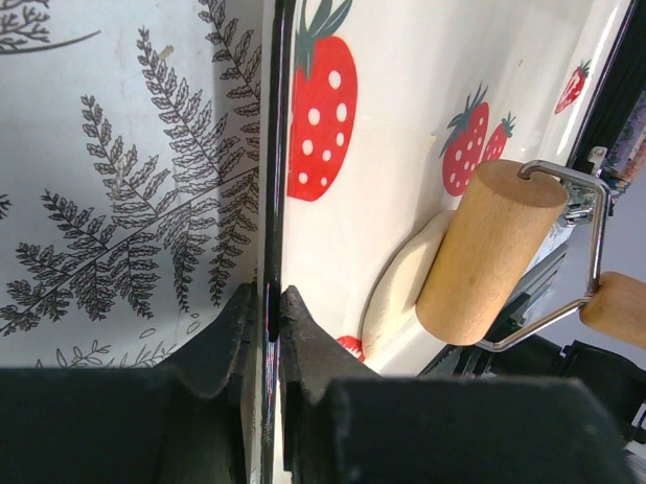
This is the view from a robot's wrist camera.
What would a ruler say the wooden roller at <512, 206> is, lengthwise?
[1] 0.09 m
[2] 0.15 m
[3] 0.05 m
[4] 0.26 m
[1] 0.09 m
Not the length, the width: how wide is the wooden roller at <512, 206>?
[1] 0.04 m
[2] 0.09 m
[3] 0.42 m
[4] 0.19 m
[1] 0.04 m
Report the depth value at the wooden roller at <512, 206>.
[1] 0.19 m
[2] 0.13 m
[1] 0.19 m
